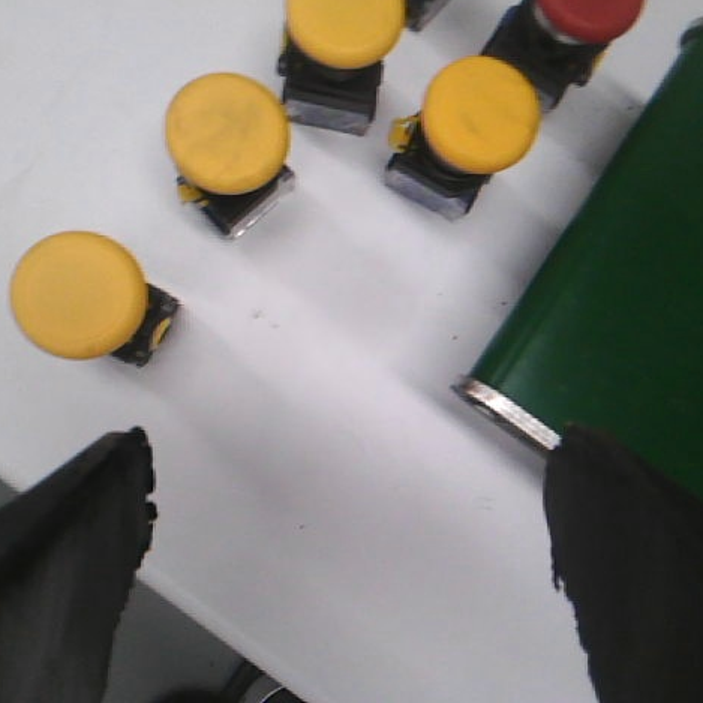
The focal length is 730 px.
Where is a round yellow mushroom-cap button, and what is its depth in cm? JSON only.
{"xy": [77, 291], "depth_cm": 21.4}
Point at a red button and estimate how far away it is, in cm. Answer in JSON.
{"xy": [586, 12], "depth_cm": 24.2}
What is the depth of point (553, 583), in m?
0.279
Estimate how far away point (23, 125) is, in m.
0.292
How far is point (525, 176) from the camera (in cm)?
31.2
